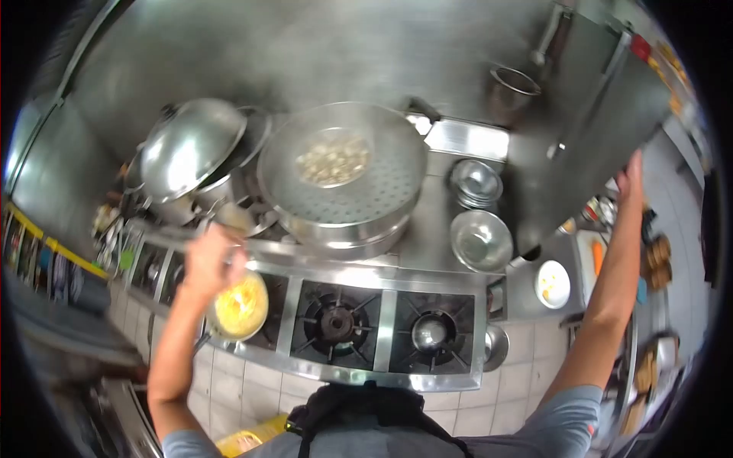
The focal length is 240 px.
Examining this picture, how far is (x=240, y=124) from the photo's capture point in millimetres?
558

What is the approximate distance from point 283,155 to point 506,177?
73.5 centimetres

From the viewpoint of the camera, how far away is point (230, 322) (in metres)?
0.724

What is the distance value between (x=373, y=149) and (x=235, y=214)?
1.446 ft

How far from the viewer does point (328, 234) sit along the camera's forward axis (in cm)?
63.5

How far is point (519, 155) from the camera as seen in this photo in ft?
2.078

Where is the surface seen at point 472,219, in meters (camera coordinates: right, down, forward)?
(0.348, -0.028, 0.686)

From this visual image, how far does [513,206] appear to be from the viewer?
0.700 m

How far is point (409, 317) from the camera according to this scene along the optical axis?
30.31 inches

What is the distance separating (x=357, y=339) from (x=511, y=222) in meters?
0.686

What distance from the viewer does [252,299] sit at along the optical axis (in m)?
0.756

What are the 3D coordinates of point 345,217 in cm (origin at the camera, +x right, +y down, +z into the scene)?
(-4.0, -2.5, 57.2)

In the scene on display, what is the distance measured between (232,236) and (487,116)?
759mm

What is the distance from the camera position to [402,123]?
56.5cm

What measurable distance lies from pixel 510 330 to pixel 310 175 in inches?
59.92

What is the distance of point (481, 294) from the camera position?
2.564 ft

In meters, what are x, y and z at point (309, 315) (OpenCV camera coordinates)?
(-0.186, 0.316, 0.791)

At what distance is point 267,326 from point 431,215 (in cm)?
72.3
